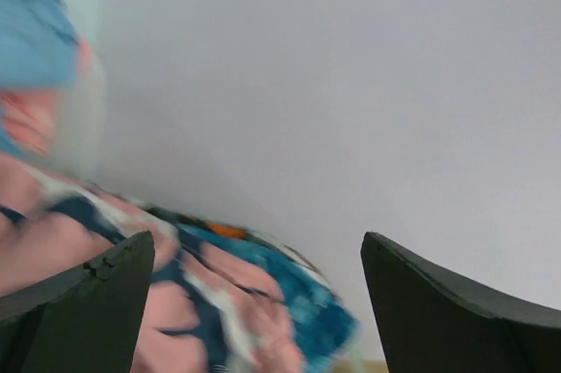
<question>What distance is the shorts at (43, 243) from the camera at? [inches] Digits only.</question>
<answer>12.4</answer>
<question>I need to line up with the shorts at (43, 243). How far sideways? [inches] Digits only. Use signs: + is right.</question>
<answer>-7.1</answer>
